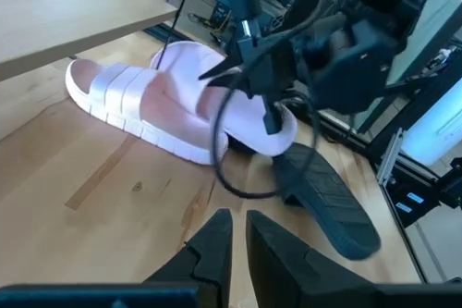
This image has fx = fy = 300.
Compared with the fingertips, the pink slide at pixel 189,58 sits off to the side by 1.8 inches left.
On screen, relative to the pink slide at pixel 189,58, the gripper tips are lower.
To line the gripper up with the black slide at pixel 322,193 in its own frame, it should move 5.4 inches right and 4.4 inches down.
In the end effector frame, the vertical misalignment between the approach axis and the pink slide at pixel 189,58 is 2.3 inches up.
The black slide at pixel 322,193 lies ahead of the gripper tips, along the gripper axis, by 10.7 inches.
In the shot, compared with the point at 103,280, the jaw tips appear higher.
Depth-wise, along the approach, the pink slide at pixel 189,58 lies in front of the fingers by 14.8 inches.
